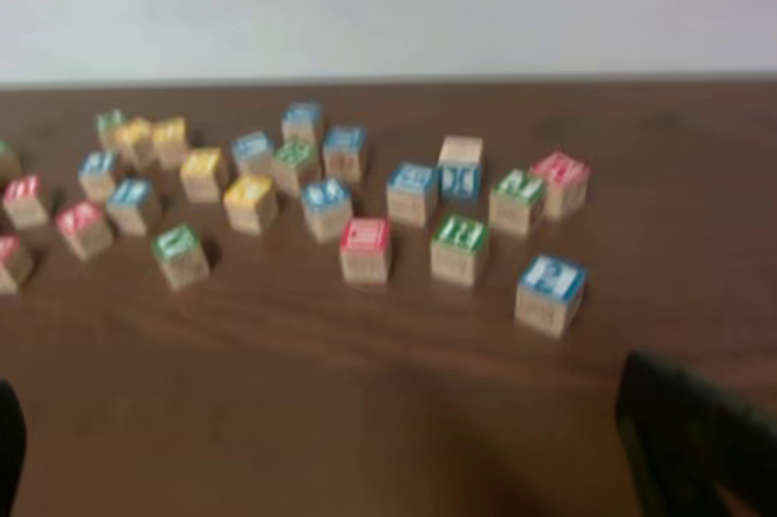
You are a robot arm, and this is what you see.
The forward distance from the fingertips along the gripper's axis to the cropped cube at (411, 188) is 31.9 centimetres.
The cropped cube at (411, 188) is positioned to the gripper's right.
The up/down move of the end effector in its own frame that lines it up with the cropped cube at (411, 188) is 9.5 centimetres down.
